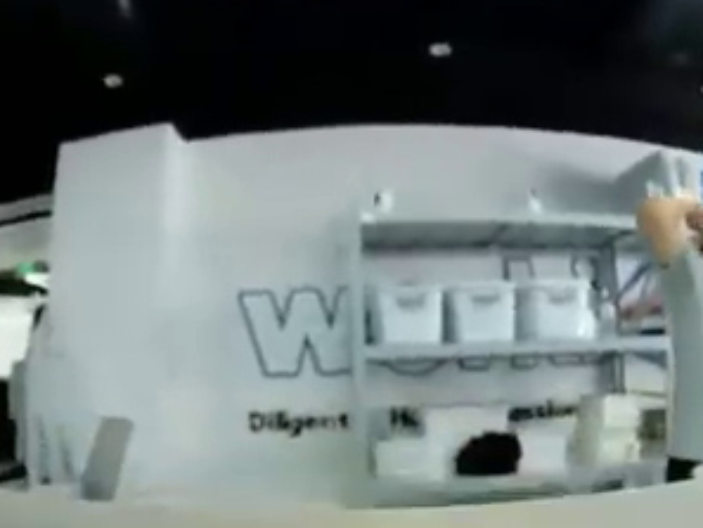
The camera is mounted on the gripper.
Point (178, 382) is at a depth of eight feet.
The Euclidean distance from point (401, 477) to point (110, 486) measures four feet.
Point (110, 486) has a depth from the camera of six feet.
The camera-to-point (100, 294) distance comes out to eight feet.
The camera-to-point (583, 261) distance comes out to nine feet.
